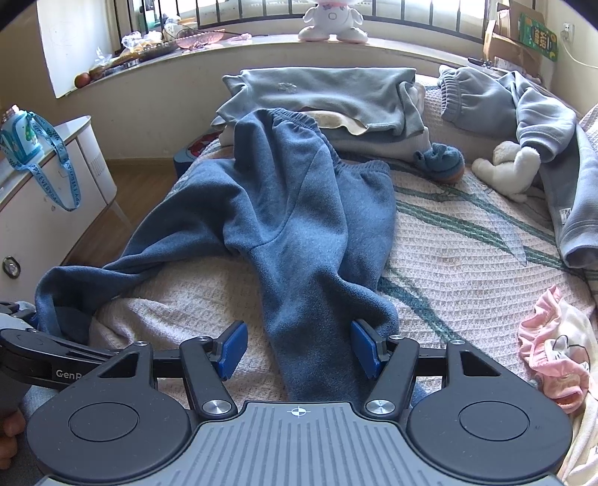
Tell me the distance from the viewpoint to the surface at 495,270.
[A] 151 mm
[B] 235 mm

[B]

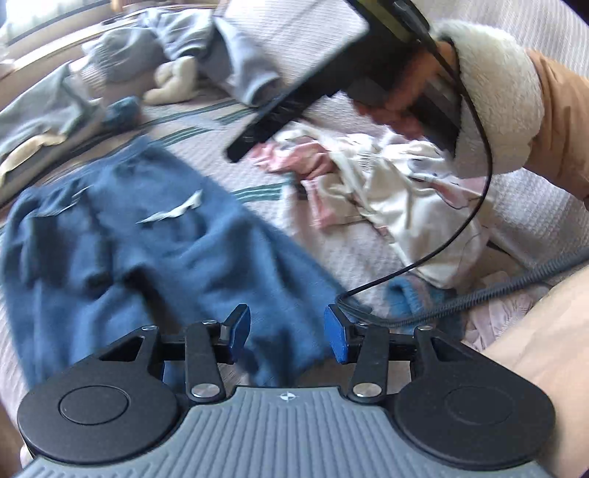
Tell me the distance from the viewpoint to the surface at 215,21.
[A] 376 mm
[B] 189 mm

[A]

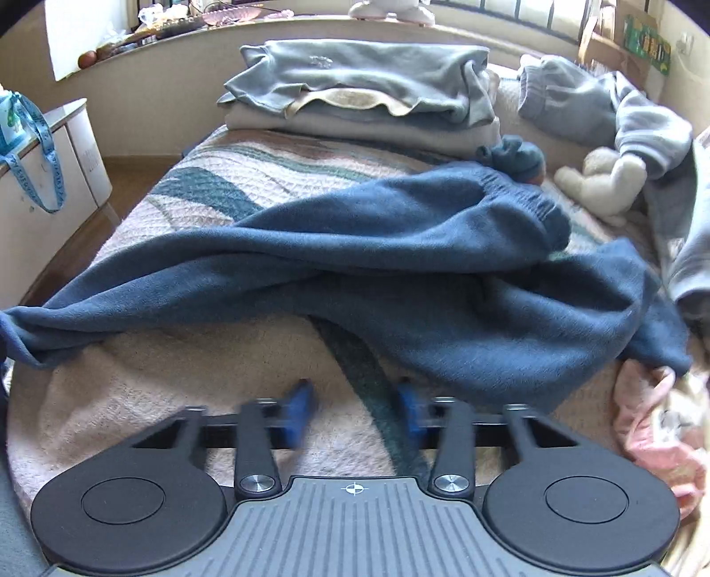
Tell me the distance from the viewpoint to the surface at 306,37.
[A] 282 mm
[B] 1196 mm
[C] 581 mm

[C]

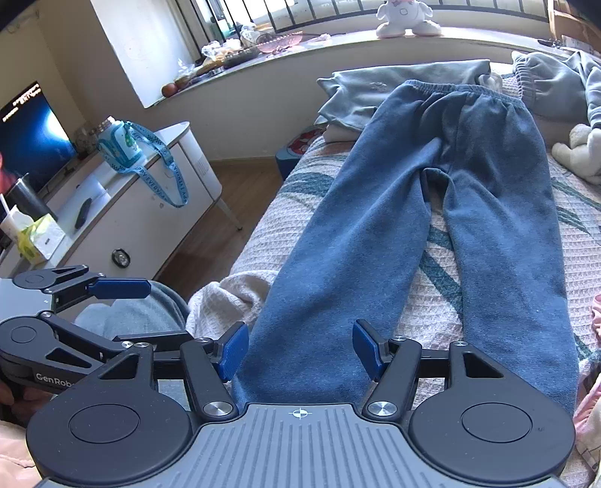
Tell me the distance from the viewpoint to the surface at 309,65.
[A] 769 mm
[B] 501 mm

[A]

